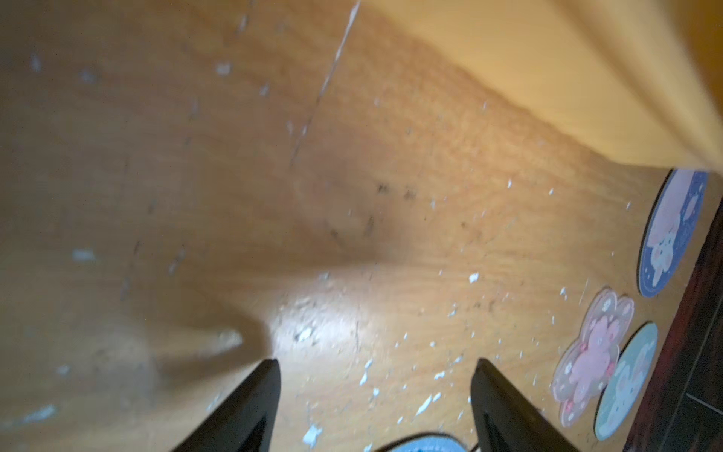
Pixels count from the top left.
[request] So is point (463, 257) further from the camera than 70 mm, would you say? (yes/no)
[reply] Yes.
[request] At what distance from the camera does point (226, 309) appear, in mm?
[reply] 92 mm.
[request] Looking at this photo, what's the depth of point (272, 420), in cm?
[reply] 8.9 cm.
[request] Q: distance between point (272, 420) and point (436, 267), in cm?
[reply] 9.7 cm.
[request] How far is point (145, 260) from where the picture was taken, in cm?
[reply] 7.8 cm.
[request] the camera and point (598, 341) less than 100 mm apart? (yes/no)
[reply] No.
